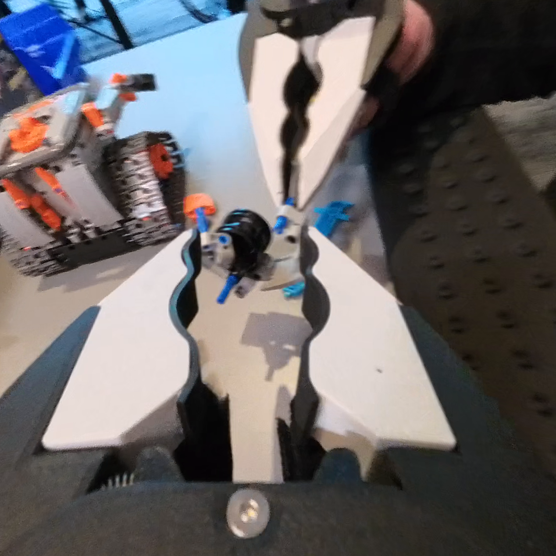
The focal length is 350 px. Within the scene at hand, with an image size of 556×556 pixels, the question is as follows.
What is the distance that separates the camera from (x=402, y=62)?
0.772 ft

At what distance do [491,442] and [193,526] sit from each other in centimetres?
5.2

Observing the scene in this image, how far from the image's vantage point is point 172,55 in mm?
548

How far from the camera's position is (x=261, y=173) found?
341mm

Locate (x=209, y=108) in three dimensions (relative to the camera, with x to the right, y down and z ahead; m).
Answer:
(-0.089, -0.214, 0.431)

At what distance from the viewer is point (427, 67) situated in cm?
27.5

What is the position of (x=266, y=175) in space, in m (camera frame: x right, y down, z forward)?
(-0.007, -0.054, 0.184)

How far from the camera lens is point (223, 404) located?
226 millimetres

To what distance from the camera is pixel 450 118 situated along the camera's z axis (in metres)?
0.298

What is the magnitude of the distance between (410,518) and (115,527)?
0.040 metres

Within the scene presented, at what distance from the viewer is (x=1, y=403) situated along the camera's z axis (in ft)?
0.213

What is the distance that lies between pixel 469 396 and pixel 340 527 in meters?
0.039

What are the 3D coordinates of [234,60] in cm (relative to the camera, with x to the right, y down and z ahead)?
(-6.5, -30.7, 48.4)

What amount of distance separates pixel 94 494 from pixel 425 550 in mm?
46

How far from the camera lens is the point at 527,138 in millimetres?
1284

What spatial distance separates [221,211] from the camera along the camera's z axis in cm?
32.6
